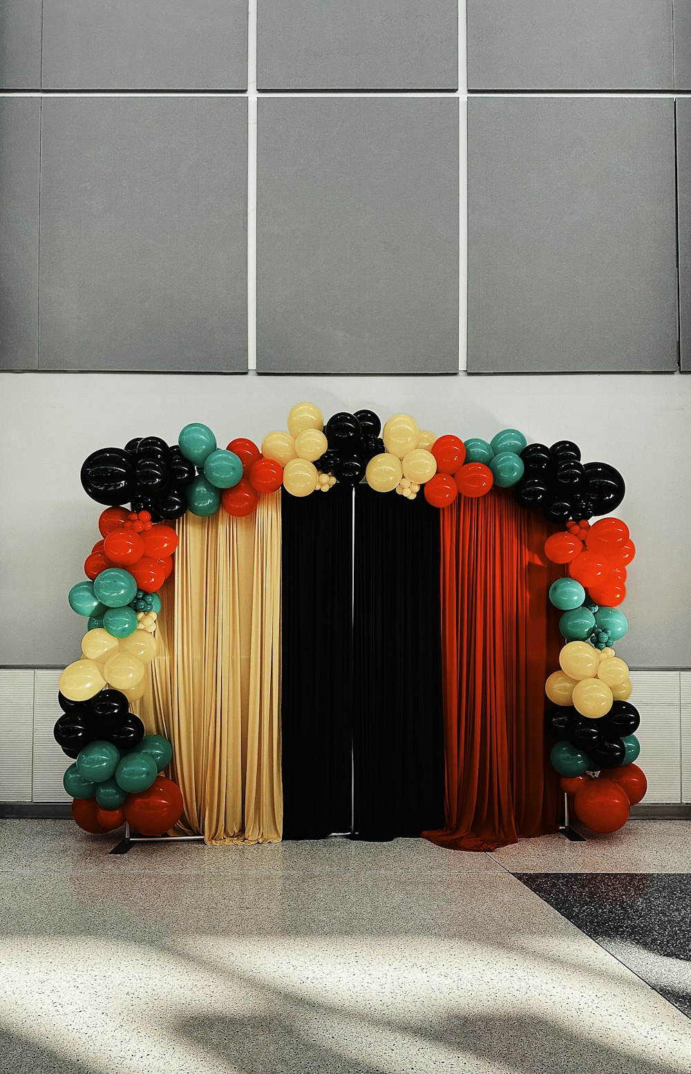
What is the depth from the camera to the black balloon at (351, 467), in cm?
443.0
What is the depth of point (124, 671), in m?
4.141
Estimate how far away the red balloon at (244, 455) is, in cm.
447.7
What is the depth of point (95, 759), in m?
4.082
